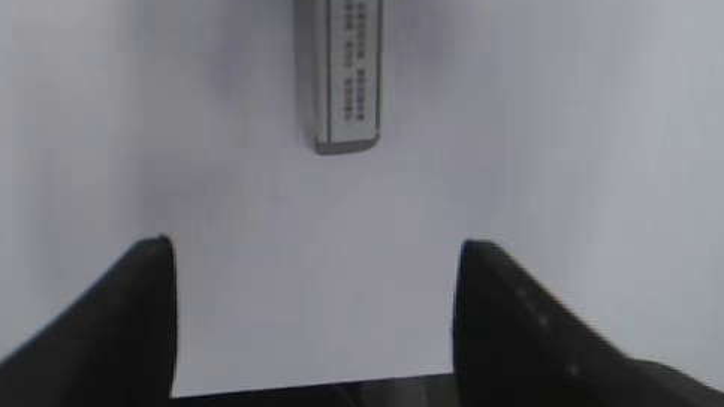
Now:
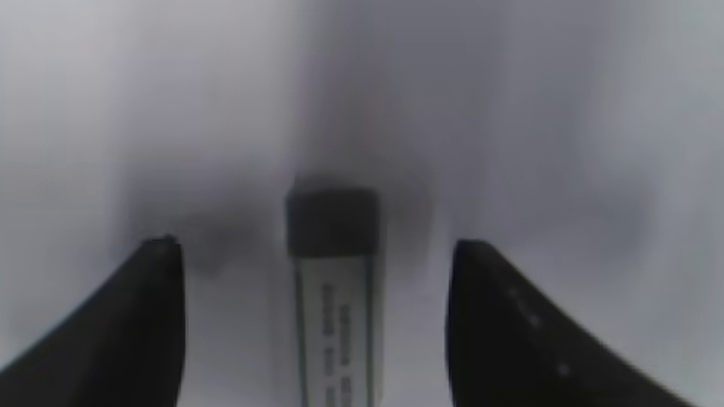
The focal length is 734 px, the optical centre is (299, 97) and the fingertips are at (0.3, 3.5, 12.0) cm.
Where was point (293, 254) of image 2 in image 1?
out of view
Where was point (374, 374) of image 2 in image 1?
[381, 71]
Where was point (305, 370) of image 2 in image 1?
[330, 61]
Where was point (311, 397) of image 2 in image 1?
[334, 86]
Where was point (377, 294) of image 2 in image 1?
out of view
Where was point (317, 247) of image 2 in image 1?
out of view
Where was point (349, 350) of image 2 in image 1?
[364, 45]
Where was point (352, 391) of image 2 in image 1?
[365, 83]
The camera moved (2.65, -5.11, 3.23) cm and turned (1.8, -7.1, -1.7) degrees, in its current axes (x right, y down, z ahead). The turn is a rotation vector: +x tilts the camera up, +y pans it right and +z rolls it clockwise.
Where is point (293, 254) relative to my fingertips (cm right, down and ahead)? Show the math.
Match in image 1: out of view, so can't triangulate
Estimated depth ≈ 12.5 cm
Right of the camera = (x - centre x) * depth / focal length = (293 - 299) * 12.5 / 734 = -0.1 cm
Down from the camera = (y - centre y) * depth / focal length = (254 - 97) * 12.5 / 734 = 2.7 cm
Offset = (right, down, depth) - fingertips = (-0.1, 2.7, 12.5) - (0.3, 3.5, 12.0) = (-0.4, -0.8, 0.5) cm
Between the fingers? maybe
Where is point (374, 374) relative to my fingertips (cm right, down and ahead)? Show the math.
Match in image 1: (381, 71)
Lens distortion: small
Corrected for the turn = (381, 71) rotated by (-1.8, 7.1, 1.7) degrees = (475, 98)
Shift in y = 98 - 374 = -276 px
Pixels from centre = 98 - 97 = 1 px
Depth = (focal length * move down - pixels from centre * move ahead) / shift = (734 * (-5.11) - 1 * 3.23) / (-276) = (-3750.74 - 3.23) / (-276) = -3753.97 / (-276) = 13.6 cm
Right of the camera = (x - centre x) * depth / focal length = (374 - 299) * 13.6 / 734 = 1.4 cm
Down from the camera = (y - centre y) * depth / focal length = (374 - 97) * 13.6 / 734 = 5.1 cm
Offset = (right, down, depth) - fingertips = (1.4, 5.1, 13.6) - (0.3, 3.5, 12.0) = (1.1, 1.6, 1.6) cm
Between the fingers? no
